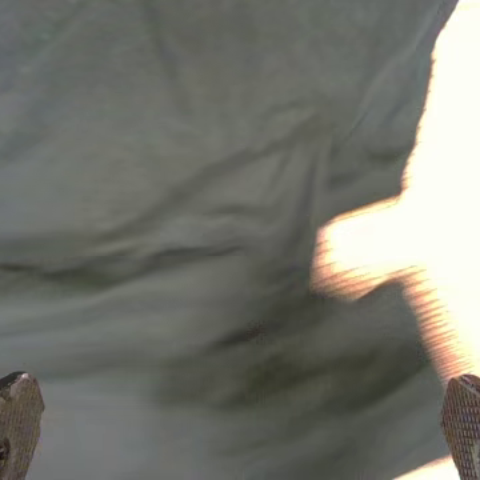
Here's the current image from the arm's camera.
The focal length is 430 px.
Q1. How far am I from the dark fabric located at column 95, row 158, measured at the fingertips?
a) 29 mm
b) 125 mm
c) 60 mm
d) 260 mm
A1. d) 260 mm

